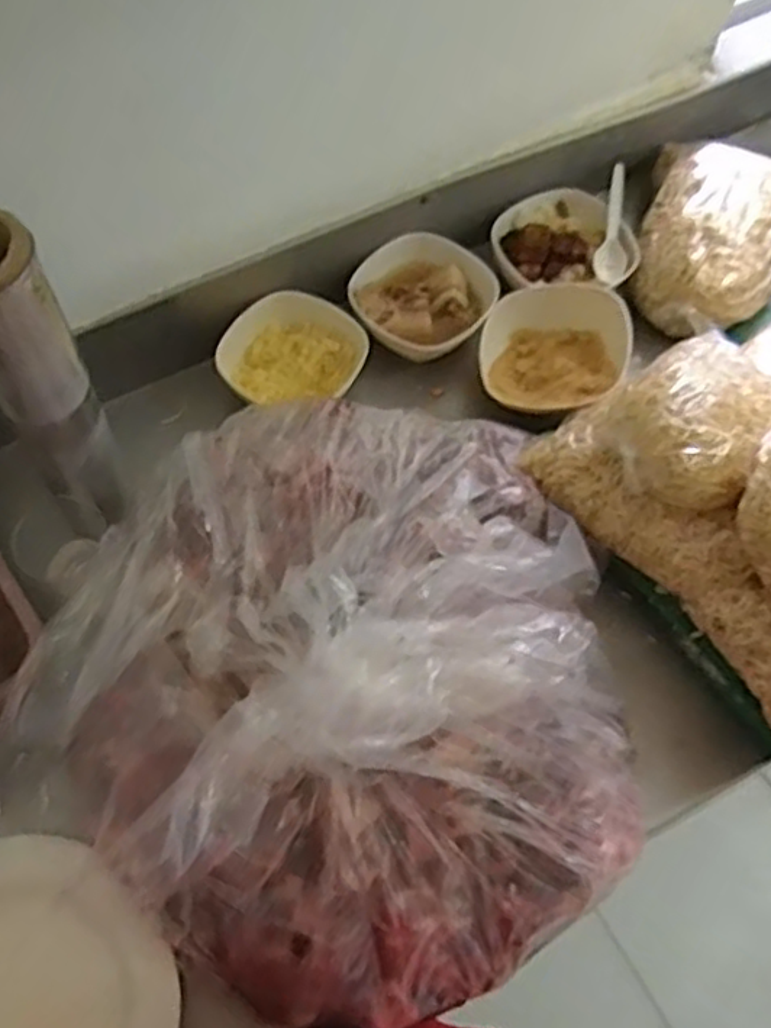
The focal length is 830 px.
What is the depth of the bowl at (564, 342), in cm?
82.1
